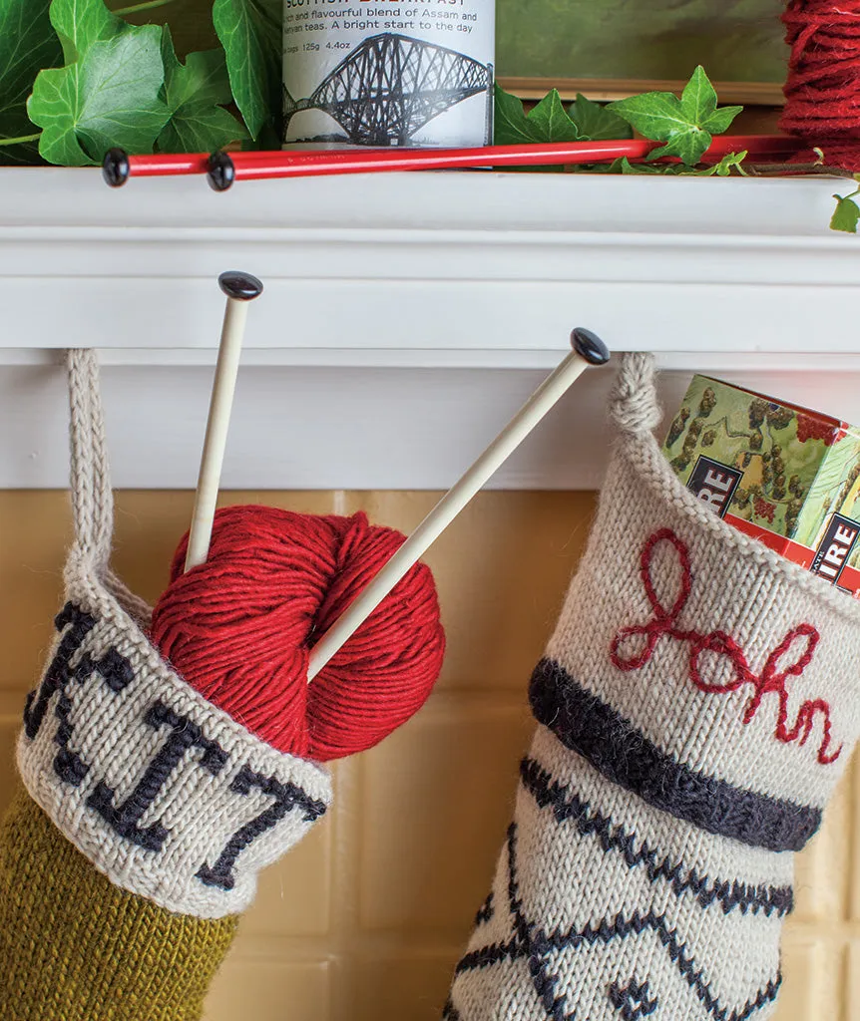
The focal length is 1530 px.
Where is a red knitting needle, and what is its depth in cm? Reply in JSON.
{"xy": [419, 161], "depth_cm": 64.0}
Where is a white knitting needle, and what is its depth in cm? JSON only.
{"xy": [461, 495], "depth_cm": 62.7}
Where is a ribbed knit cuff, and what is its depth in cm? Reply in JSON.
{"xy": [156, 769], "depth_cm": 64.1}
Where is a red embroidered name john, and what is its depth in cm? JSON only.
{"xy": [730, 652], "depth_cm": 66.6}
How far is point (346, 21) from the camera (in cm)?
65.1
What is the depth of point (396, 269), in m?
0.646
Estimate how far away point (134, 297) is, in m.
0.651
